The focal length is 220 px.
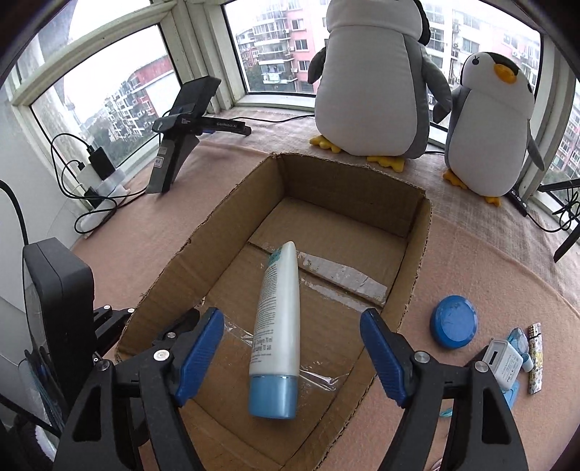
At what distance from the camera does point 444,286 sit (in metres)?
0.182

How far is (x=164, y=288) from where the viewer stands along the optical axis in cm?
16.7

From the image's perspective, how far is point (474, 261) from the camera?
18.7 cm

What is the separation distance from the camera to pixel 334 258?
8.34 inches

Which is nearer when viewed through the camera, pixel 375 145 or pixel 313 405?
pixel 313 405

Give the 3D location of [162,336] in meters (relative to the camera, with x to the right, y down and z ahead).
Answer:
(-0.103, 0.068, 0.148)

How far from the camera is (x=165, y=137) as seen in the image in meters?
0.291

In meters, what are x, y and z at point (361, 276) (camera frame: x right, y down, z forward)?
(0.064, 0.023, 0.196)

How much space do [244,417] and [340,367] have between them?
0.091m

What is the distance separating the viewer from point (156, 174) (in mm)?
303

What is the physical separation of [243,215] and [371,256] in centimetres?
13.3

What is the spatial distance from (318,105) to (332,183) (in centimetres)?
16.1

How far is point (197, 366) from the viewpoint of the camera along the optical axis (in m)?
0.074

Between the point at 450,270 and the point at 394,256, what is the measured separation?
68 millimetres

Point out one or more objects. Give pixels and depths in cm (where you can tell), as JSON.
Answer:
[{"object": "blue round lid", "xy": [453, 321], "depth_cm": 15.1}, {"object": "stand", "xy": [181, 138], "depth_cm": 30.9}, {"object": "blue cap", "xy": [273, 398], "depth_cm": 12.1}, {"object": "white charger", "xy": [502, 364]}, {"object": "open cardboard box", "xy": [417, 254], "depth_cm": 14.7}, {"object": "patterned lighter", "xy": [535, 357]}]

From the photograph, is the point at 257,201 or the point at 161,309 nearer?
the point at 161,309

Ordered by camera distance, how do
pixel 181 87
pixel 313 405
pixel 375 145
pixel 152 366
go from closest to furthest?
1. pixel 152 366
2. pixel 313 405
3. pixel 375 145
4. pixel 181 87

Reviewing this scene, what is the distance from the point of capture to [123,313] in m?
0.153
